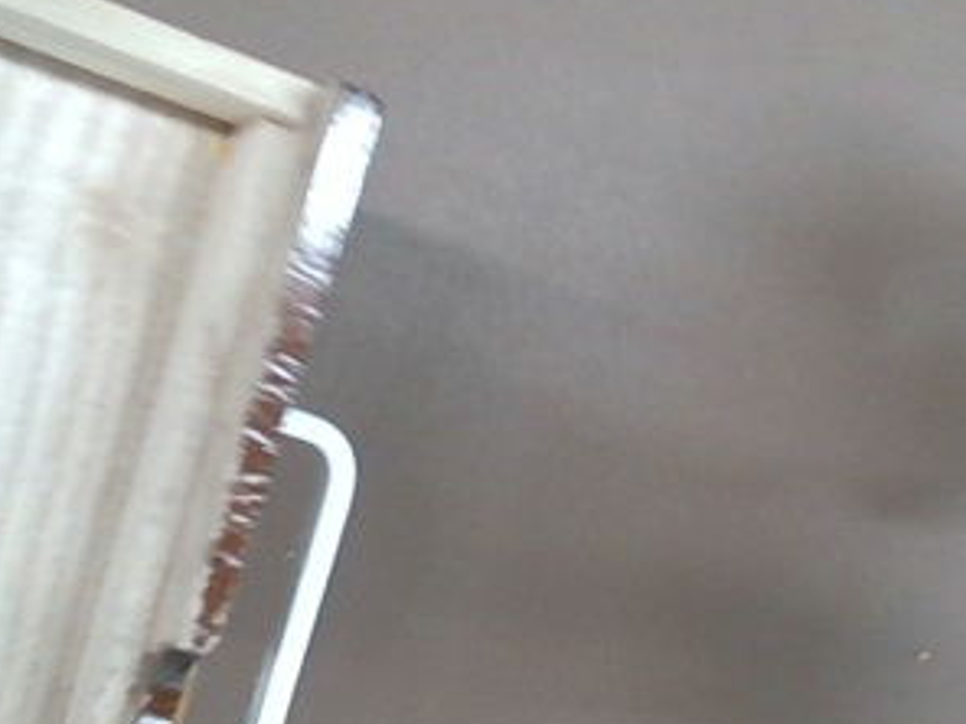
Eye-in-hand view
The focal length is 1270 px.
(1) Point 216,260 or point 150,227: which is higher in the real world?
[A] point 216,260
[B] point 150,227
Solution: A
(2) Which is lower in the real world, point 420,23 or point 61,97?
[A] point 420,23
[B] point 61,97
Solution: A
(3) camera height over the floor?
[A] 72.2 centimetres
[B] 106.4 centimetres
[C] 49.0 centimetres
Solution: C
